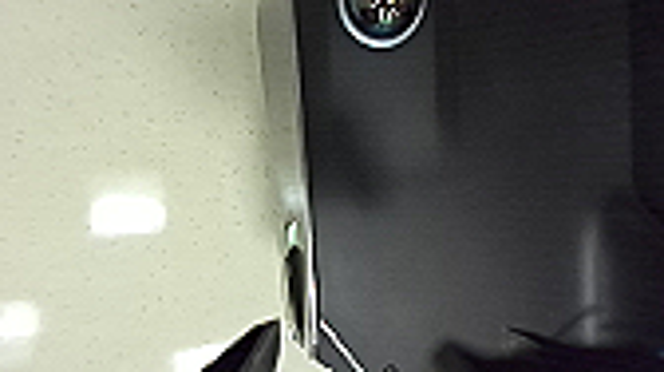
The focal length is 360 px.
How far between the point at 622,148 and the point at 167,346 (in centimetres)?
58.9

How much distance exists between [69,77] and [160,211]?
7.83 inches

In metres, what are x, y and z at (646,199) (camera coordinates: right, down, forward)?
(0.215, 0.009, 0.245)

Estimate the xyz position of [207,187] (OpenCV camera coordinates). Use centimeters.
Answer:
(-17.0, 0.3, 49.1)

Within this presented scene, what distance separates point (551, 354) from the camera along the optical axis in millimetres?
176

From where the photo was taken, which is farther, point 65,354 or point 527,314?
point 65,354

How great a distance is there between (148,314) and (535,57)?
559 mm

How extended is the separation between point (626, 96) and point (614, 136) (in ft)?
0.094

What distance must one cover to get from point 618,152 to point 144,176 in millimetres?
505

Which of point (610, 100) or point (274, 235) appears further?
point (274, 235)

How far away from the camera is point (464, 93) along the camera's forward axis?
24.0cm

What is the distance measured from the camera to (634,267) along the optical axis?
9.37 inches

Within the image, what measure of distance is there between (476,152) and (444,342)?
0.129 meters

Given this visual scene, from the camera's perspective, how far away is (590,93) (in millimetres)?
247

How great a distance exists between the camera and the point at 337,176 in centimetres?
23.6

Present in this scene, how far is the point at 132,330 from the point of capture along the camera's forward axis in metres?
0.520

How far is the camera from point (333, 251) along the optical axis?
238 mm

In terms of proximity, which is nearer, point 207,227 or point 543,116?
point 543,116

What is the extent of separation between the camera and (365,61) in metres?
0.231

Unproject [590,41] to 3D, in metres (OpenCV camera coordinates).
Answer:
(0.178, -0.099, 0.246)

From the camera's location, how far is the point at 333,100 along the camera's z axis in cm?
23.2
